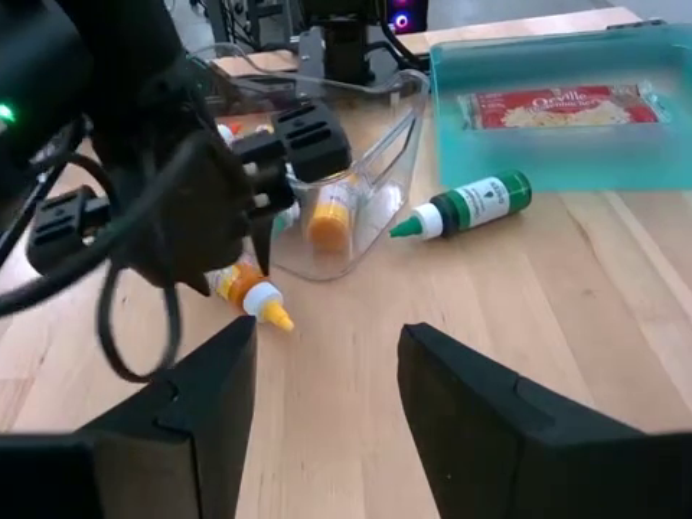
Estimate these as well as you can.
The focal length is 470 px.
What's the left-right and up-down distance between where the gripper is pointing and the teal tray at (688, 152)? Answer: 30.2 cm to the right / 0.5 cm up
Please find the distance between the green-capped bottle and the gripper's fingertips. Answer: 31.1 cm
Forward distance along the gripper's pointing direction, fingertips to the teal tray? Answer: 27.4 cm
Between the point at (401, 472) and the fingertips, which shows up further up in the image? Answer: the fingertips
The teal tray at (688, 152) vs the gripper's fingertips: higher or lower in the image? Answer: higher
